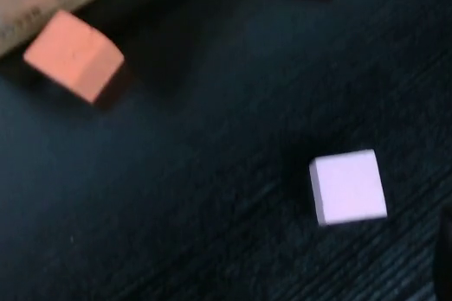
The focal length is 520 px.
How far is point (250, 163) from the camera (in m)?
0.330
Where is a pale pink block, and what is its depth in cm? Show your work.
Position in the image: (348, 187)
Edge pixels: (342, 153), (352, 221)
Size in pixels = sqrt((352 - 342)^2 + (221 - 153)^2) = 69 px
Physical size: about 3.8 cm
Distance from the camera = focal length * physical size / size in pixels = 520 * 3.8 / 69 = 28.6 cm
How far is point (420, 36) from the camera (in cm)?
35.5
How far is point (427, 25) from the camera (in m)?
0.357
